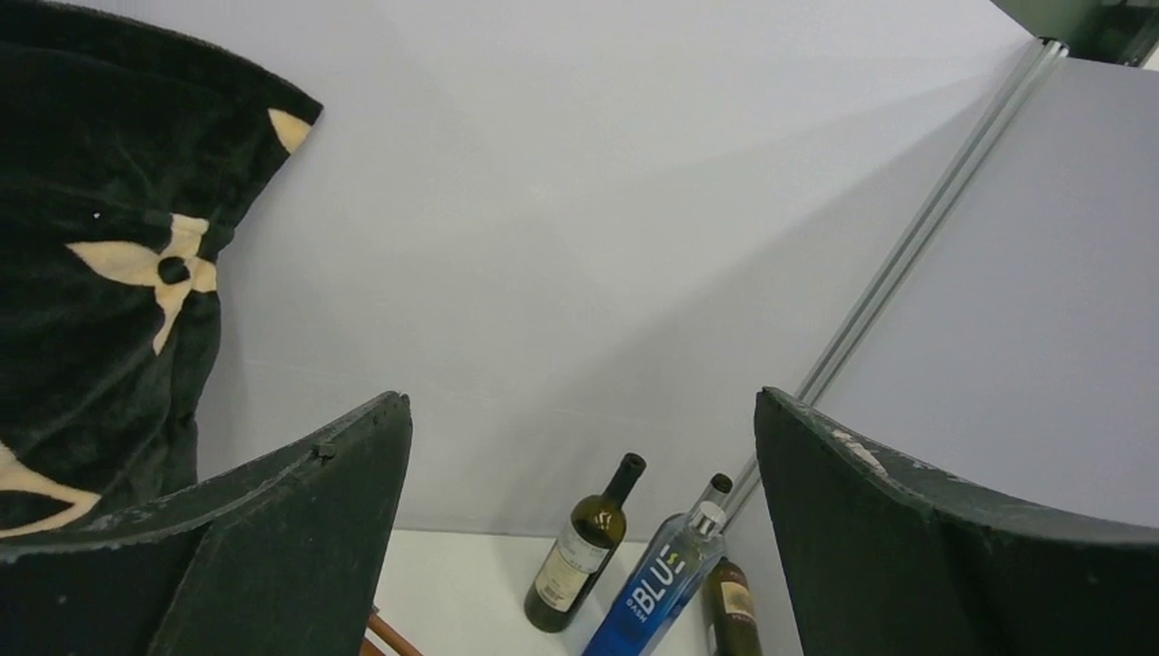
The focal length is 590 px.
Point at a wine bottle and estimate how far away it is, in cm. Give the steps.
Pixel: (581, 552)
Edges: (565, 527), (610, 555)
Size in pixels = √((610 - 565)² + (555 - 527)²) = 53 px
Physical size ≈ 6.7 cm
Distance from the camera = focal length · physical size / size in pixels = 590 · 6.7 / 53 = 74.6 cm
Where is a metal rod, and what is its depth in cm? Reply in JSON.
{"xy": [1040, 60], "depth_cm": 75.9}
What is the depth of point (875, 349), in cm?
90.2
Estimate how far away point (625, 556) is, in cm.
100.0
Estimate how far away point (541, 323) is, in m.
0.77
